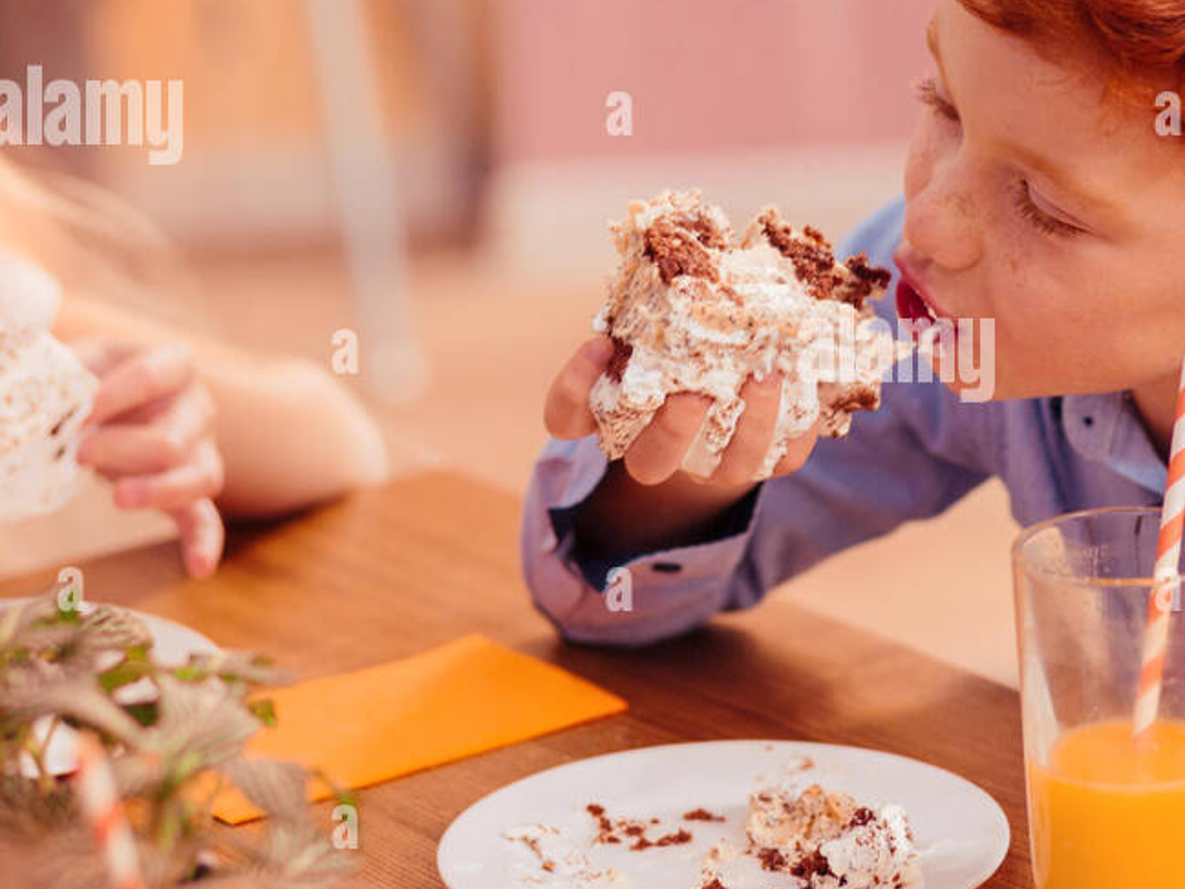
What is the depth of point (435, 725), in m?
1.147
